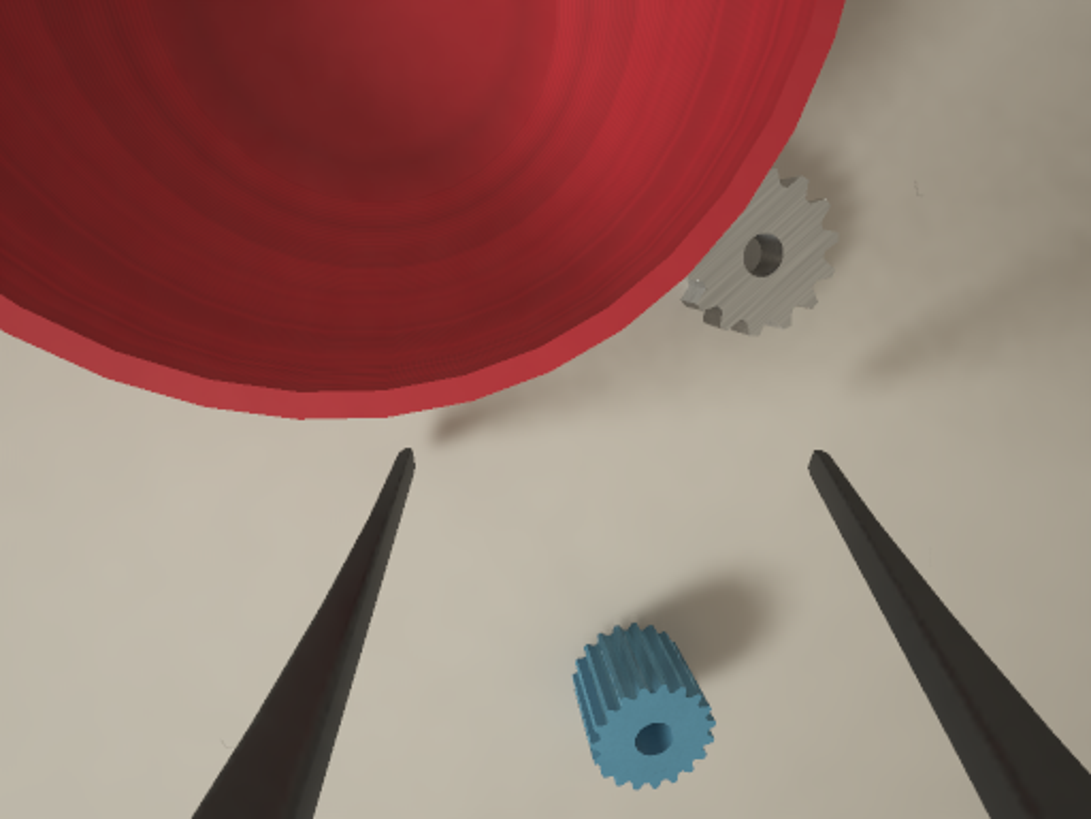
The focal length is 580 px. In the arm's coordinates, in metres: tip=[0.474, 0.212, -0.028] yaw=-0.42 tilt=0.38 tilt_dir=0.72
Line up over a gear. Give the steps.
Gear: pixel (776, 265)
Going straight down, the gripper lands at: (597, 439)
Error right in the image: about 0.029 m
Error up in the image: about 0.033 m
Image right, in the arm's axes = (cos(yaw), sin(yaw)) = (cos(-0.42), sin(-0.42)) = (0.913, -0.408)
Image up, in the arm's axes = (-sin(yaw), cos(yaw)) = (0.408, 0.913)
Move = error right * image right + error up * image up = 0.029 * (0.913, -0.408) + 0.033 * (0.408, 0.913) = (0.040, 0.018) m
Goal = tip + move = (0.474, 0.212) + (0.040, 0.018) = (0.514, 0.230) m
Length of the move = sqrt(0.040^2 + 0.018^2) = 0.044 m
Lined up to begin with (within 0.02 m)? 0.044 >= 0.02, so no
